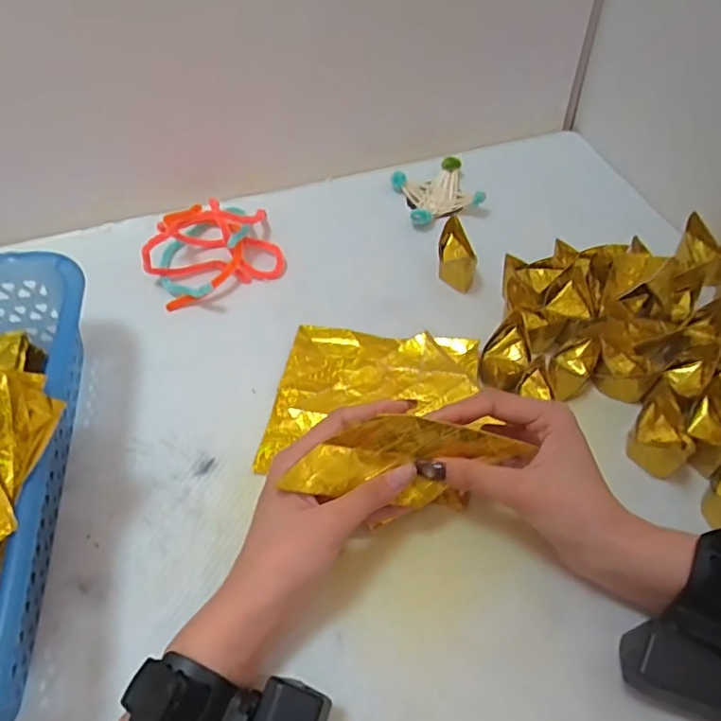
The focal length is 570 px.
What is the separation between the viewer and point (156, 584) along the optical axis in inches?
14.03

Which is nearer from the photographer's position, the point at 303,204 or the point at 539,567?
the point at 539,567

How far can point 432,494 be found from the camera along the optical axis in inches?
13.61

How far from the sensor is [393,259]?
1.770 ft

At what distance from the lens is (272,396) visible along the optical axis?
0.438 metres

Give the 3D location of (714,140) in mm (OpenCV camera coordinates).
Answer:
(295, -183, 473)

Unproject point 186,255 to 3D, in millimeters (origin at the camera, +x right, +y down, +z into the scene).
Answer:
(-165, -99, 539)

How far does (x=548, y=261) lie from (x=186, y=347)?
1.030ft

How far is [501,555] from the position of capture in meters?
0.364

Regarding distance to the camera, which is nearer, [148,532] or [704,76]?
[148,532]

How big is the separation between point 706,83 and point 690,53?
3.2 cm

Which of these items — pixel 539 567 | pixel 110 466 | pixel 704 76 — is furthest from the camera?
pixel 704 76

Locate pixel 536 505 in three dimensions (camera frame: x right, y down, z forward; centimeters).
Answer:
(9.9, 8.2, 32.1)

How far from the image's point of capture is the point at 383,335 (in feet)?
1.585

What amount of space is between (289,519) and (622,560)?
0.182m

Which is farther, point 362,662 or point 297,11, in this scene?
point 297,11

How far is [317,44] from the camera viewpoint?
0.620 metres

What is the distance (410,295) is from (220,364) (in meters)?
0.178

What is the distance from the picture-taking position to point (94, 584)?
0.357 metres

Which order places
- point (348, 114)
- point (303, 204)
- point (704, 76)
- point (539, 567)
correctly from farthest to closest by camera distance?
point (348, 114), point (303, 204), point (704, 76), point (539, 567)

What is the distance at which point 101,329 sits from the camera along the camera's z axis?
19.11 inches

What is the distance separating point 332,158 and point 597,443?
1.450 ft

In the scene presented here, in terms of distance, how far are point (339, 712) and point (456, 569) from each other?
10.7 centimetres
